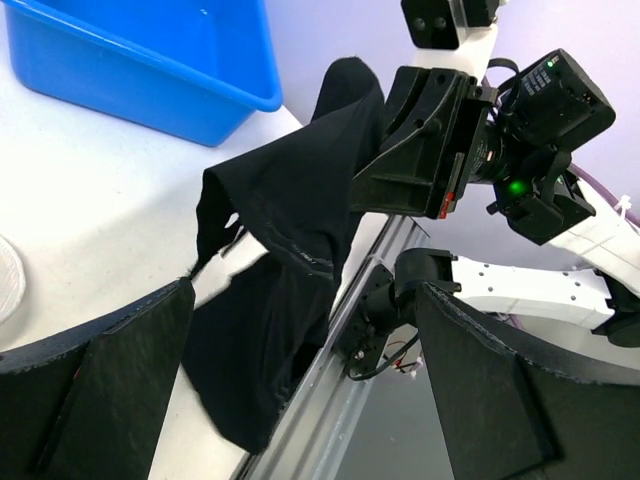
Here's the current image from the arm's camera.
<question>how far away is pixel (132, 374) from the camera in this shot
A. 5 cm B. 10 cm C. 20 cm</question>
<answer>B</answer>
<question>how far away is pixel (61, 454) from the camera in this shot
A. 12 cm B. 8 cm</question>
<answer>B</answer>
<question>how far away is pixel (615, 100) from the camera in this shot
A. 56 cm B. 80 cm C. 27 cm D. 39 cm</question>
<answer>A</answer>
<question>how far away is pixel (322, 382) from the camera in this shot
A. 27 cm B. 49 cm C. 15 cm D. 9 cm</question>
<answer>B</answer>
